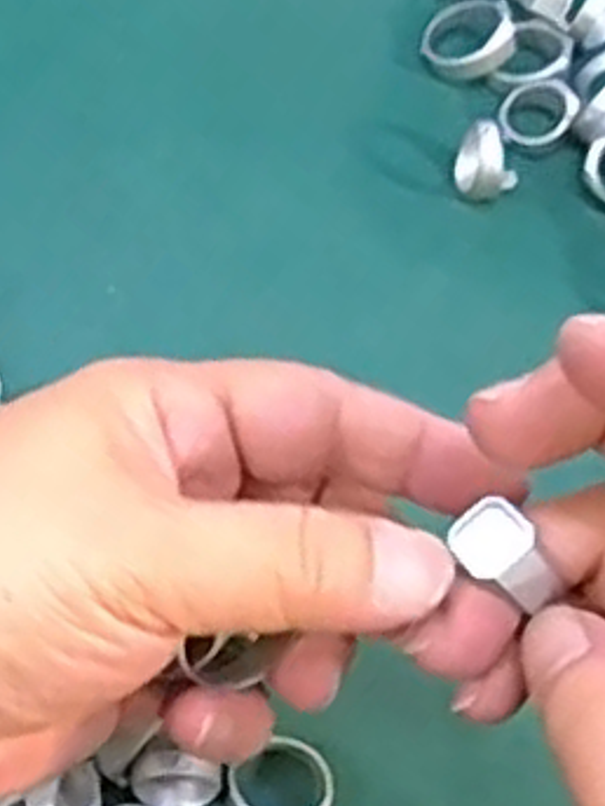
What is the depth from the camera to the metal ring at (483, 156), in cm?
39.6
